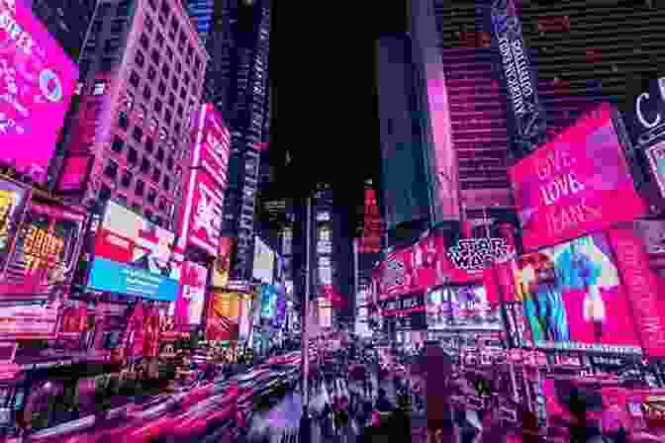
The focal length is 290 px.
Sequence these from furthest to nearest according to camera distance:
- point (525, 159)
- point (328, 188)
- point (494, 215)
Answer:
point (494, 215), point (525, 159), point (328, 188)

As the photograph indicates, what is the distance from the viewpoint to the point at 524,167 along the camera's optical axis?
13.0 metres

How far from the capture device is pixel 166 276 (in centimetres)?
2888

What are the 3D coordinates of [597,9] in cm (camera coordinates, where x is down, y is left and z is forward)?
(-3893, -4855, 5275)

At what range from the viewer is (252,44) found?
256 ft

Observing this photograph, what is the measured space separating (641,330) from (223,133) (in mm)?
43933

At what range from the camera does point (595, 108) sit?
397 inches

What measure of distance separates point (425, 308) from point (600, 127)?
39.4 meters

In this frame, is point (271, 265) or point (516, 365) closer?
point (516, 365)

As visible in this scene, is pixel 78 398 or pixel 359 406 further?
pixel 78 398

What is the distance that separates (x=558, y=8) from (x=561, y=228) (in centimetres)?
6749

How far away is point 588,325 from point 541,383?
12.0 feet

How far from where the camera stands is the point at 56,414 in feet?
42.1

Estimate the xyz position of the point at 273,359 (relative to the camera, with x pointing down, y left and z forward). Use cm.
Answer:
(2146, 915, 4472)

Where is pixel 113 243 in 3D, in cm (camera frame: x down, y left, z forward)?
(176, 1735, 2277)

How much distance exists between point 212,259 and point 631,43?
78.9 m

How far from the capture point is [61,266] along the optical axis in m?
19.3

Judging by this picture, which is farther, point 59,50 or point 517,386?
point 59,50

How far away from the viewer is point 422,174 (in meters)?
64.5

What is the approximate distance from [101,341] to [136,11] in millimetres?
36076

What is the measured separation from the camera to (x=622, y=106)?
9469 millimetres

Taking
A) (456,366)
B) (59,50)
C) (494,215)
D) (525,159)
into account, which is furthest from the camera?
(494,215)

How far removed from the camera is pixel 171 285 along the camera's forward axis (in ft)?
97.6
